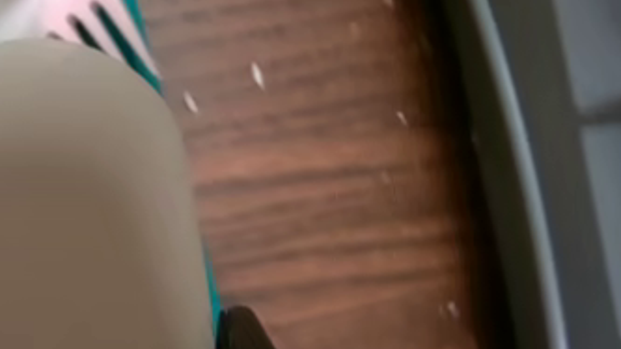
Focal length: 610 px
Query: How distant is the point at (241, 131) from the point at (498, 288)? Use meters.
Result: 0.097 m
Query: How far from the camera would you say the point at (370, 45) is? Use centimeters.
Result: 18.0 cm
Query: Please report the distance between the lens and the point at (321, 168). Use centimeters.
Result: 17.6 cm
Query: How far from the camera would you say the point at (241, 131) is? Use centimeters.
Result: 16.4 cm
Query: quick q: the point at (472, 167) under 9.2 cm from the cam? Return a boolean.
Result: false
